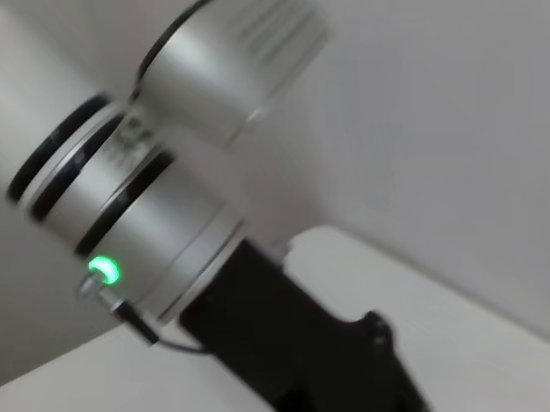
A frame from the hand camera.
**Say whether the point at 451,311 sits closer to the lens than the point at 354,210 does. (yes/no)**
yes

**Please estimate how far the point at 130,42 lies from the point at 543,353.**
0.725 m

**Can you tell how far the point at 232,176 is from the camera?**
0.970 m

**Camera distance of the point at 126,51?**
1.054 m

